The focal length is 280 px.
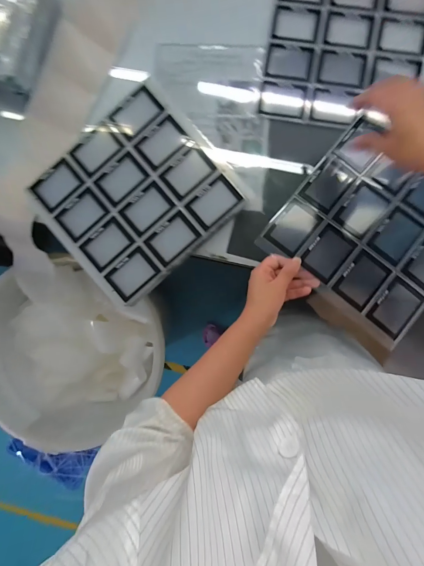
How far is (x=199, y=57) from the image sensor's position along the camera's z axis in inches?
20.61

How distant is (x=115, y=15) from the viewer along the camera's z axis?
0.49 metres

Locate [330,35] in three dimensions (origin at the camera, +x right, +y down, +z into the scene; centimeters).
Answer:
(21.1, -44.2, 49.9)

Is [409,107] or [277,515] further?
[409,107]

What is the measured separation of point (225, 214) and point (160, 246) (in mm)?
125

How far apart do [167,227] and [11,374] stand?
0.73m

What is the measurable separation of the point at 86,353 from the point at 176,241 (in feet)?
2.09

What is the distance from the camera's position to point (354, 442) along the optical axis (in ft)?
0.72

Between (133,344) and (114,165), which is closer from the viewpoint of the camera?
(114,165)

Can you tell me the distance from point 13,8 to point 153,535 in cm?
67.7

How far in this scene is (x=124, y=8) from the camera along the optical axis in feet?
1.61

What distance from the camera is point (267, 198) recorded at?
513 mm

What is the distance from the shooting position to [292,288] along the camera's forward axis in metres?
0.47

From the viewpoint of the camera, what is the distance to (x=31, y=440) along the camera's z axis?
843 millimetres

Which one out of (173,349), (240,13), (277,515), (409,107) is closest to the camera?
(277,515)

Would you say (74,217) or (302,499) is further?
(74,217)

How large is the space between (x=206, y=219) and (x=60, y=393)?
79.5cm

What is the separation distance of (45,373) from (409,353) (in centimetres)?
114.8

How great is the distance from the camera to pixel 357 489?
195mm

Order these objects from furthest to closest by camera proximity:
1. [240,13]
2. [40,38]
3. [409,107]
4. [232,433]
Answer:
[240,13]
[40,38]
[409,107]
[232,433]

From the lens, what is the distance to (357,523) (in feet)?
0.59

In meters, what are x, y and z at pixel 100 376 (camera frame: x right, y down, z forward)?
(-0.373, 0.307, 0.945)

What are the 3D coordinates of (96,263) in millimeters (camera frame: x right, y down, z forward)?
(-203, -35, 491)
